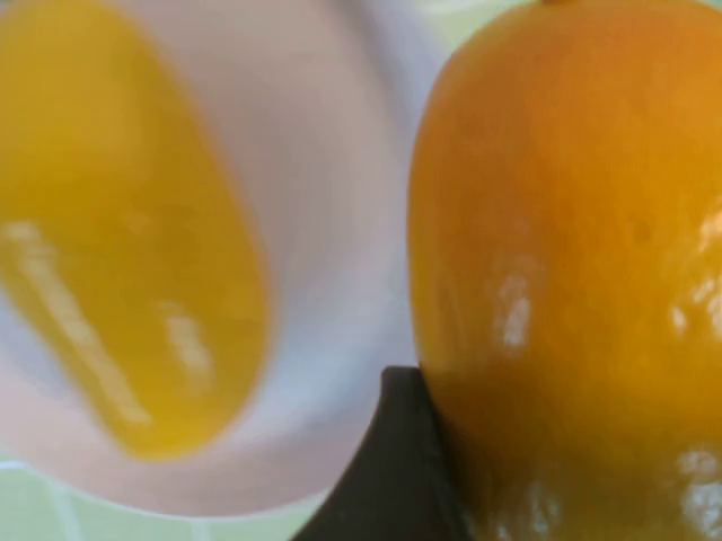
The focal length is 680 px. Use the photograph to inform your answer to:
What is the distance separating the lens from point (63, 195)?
0.576ft

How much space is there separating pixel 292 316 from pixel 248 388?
1.00 inches

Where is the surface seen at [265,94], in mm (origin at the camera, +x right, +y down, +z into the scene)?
(-26, -54, 194)

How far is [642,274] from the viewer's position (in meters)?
0.072

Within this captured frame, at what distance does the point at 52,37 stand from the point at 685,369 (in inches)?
6.91

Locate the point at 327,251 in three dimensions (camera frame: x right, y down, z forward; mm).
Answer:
(-9, -10, 203)

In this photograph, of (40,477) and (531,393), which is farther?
(40,477)

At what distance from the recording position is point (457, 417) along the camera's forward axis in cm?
9.0

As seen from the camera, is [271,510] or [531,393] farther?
[271,510]

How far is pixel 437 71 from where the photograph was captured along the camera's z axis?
0.185m

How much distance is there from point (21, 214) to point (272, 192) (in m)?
0.066

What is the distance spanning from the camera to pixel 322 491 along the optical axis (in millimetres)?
207

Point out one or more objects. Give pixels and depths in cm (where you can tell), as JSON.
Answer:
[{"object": "held mango", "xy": [564, 259]}, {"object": "pink plate", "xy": [340, 215], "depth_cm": 20.0}]

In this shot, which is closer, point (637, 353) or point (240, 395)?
point (637, 353)

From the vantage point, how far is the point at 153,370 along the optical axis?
18.2 centimetres

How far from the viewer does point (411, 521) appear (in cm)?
6.8

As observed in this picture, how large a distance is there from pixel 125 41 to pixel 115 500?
0.140 metres

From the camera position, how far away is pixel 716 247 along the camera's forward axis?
70mm
